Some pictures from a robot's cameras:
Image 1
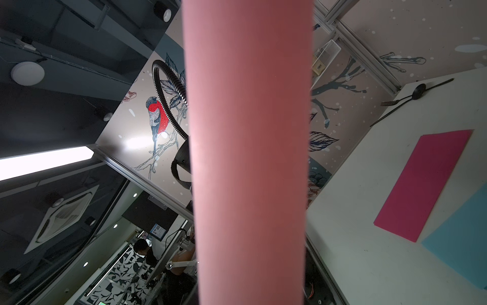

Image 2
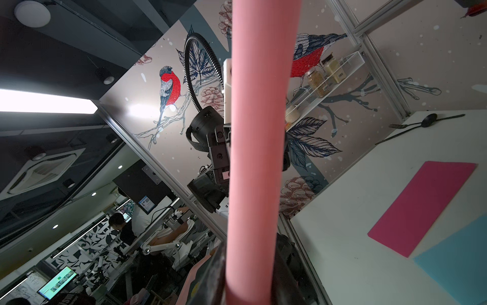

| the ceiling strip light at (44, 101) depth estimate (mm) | 495 |
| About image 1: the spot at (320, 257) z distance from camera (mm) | 573 |
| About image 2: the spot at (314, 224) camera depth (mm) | 680 |
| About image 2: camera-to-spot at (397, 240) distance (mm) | 437 |
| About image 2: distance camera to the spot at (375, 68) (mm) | 758 |
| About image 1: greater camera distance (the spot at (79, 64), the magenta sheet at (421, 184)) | spot at (79, 64) |
